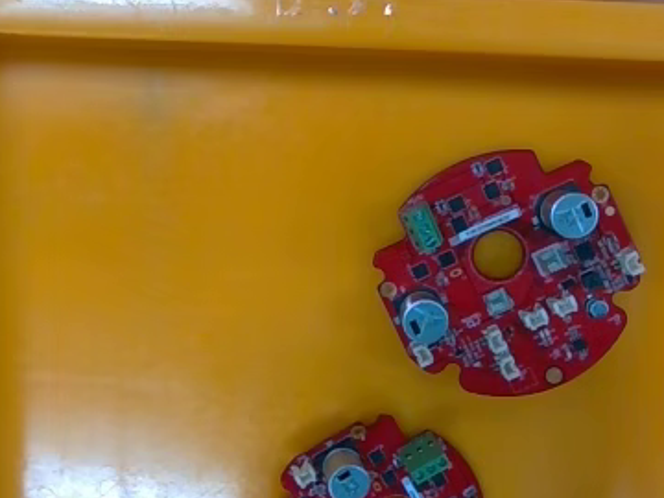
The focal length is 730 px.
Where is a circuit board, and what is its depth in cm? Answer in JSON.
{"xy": [574, 246], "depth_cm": 26.2}
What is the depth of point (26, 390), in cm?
29.6
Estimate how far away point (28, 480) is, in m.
0.306
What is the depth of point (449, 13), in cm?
19.4
